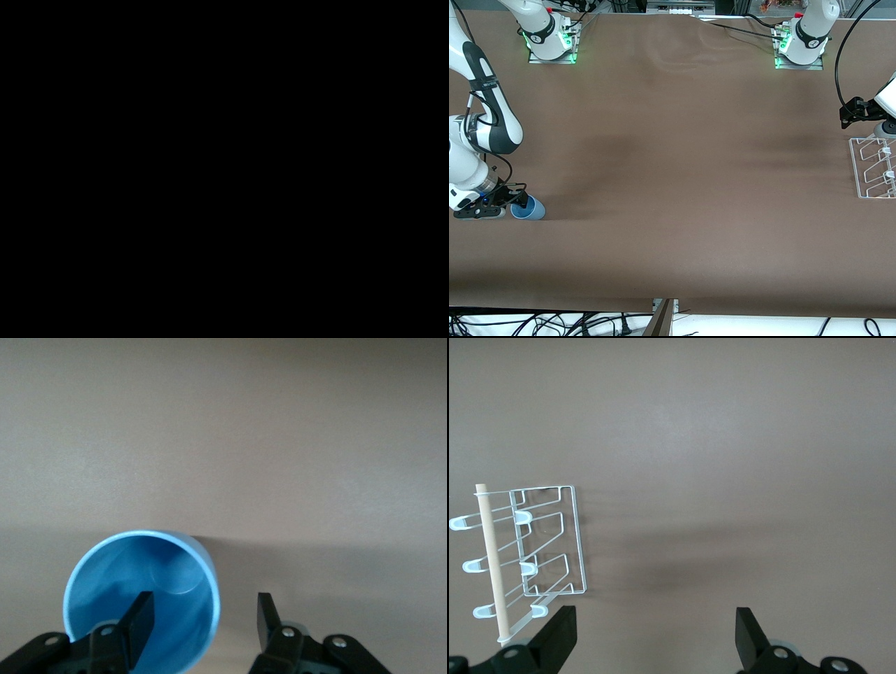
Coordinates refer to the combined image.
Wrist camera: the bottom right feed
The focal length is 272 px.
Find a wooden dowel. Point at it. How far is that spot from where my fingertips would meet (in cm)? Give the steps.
Where the fingertips would meet: at (657, 611), depth: about 16.4 cm
Wooden dowel: at (489, 555), depth: about 39.1 cm
Ahead = object depth - fingertip depth = 39.1 - 16.4 = 22.7 cm
Right of the fingertips: about -25.9 cm
Down from the fingertips: about 0.5 cm
Straight-line distance = sqrt(ahead^2 + right^2 + down^2) = sqrt(22.7^2 + (-25.9)^2 + 0.5^2) = 34.4 cm
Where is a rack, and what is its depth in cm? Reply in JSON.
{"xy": [554, 541], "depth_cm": 56.5}
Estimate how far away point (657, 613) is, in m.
0.579
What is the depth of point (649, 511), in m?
0.548
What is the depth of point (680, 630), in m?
0.582
